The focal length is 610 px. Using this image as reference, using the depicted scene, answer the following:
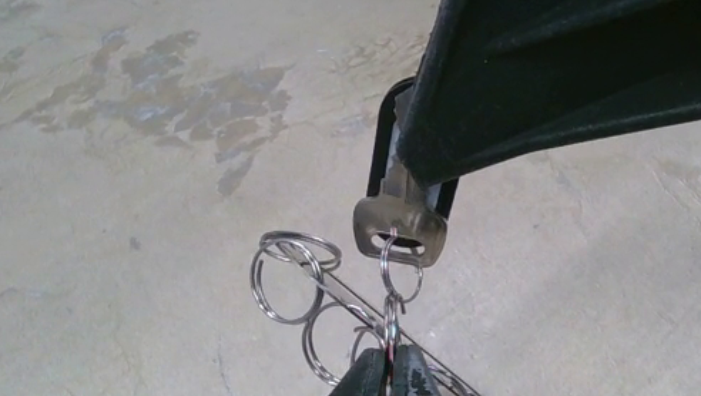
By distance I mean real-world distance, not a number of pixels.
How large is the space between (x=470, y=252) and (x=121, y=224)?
0.626 ft

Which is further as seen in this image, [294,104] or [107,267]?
[294,104]

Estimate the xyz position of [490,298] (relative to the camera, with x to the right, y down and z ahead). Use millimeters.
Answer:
(68, 48, 288)

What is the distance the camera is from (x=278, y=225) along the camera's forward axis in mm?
336

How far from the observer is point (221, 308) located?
305 mm

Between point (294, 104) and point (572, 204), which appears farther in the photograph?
point (294, 104)

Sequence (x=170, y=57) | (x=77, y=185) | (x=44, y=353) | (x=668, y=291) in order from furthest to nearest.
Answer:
(x=170, y=57) → (x=77, y=185) → (x=44, y=353) → (x=668, y=291)

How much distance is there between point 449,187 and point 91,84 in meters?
0.357

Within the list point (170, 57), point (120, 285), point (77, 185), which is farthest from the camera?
point (170, 57)

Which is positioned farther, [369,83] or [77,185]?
[369,83]

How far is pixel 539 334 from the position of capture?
27.1 cm

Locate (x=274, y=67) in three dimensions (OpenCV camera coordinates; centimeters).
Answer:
(-4.9, -8.6, 43.0)

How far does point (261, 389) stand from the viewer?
0.273 meters

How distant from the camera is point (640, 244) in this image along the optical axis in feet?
0.972

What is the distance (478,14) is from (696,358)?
0.216 m

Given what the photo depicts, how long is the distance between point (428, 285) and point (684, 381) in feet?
0.408

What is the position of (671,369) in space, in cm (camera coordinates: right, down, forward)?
(14.2, 7.5, 25.0)

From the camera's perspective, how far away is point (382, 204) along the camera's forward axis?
0.157m

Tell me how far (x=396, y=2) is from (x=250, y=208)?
0.698 feet

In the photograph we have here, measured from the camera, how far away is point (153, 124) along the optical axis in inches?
15.94

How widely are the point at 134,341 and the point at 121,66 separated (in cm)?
22.5

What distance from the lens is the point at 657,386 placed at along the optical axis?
24.6 centimetres

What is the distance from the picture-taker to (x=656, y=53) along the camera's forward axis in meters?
0.110
